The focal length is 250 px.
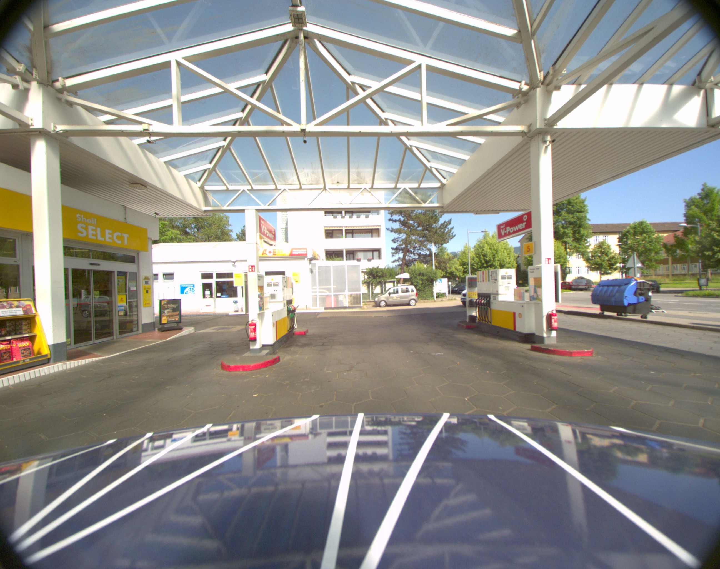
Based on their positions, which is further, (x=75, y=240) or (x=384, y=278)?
(x=384, y=278)

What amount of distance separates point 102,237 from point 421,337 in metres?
9.77

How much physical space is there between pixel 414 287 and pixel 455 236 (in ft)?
37.8

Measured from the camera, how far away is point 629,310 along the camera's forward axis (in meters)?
9.19

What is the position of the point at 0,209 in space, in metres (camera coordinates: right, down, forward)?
(-7.27, -1.56, 5.09)

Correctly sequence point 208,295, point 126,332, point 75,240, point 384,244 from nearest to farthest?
point 75,240 → point 126,332 → point 208,295 → point 384,244

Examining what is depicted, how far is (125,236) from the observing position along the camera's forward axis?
26.0 ft

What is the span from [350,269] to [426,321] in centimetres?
1163

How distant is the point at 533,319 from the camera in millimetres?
6225

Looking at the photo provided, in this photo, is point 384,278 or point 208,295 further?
point 384,278

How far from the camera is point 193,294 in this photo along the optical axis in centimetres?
1734

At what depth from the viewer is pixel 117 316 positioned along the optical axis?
7905mm

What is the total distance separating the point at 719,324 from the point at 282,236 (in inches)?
1376

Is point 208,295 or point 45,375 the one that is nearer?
point 45,375

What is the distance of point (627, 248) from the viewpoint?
49.8m

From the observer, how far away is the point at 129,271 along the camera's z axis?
27.5ft

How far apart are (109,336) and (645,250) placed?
74.7 meters

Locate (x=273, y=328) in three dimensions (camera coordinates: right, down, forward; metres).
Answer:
(-2.16, 1.01, 6.24)

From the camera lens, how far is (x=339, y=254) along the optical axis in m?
34.9

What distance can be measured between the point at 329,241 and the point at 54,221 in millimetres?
24742

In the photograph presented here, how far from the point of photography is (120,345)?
772 centimetres

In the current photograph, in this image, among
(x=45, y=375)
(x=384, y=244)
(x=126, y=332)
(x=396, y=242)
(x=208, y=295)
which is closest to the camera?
(x=45, y=375)

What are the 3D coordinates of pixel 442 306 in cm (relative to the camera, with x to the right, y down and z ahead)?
(599, 141, 1875)
